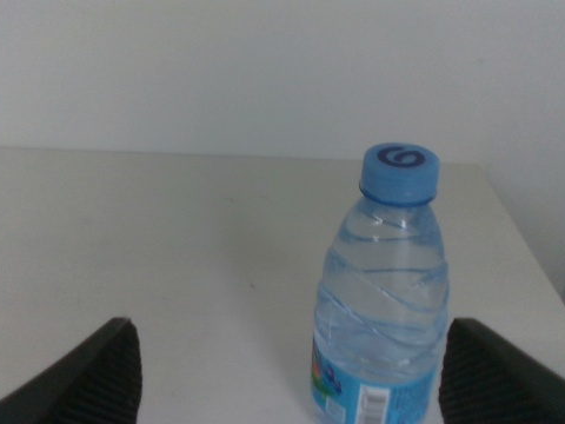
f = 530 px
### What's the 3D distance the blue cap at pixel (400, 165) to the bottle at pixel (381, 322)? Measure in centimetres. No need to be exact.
7 cm or so.

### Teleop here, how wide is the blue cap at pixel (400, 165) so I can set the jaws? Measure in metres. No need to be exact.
Around 0.03 m, I'd say.

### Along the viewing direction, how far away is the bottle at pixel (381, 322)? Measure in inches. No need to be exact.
Around 9 in.

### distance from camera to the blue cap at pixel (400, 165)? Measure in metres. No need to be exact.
About 0.21 m from the camera.

